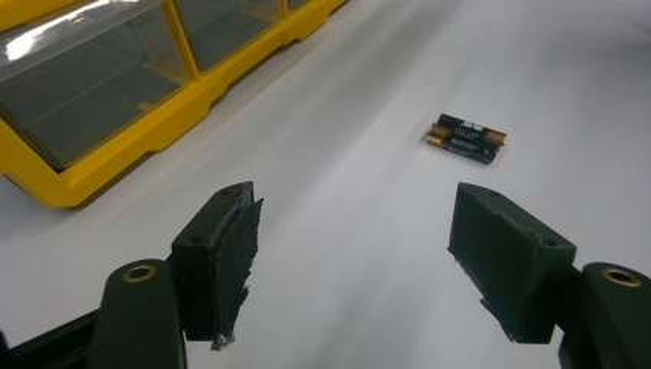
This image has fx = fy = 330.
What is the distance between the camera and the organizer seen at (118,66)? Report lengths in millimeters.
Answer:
The depth is 213 millimeters.
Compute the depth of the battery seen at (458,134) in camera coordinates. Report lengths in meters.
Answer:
Roughly 0.247 meters.
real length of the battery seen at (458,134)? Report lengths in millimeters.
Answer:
Looks like 49 millimeters.
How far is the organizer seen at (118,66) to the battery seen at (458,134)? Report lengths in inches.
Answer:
They're about 9.3 inches apart.
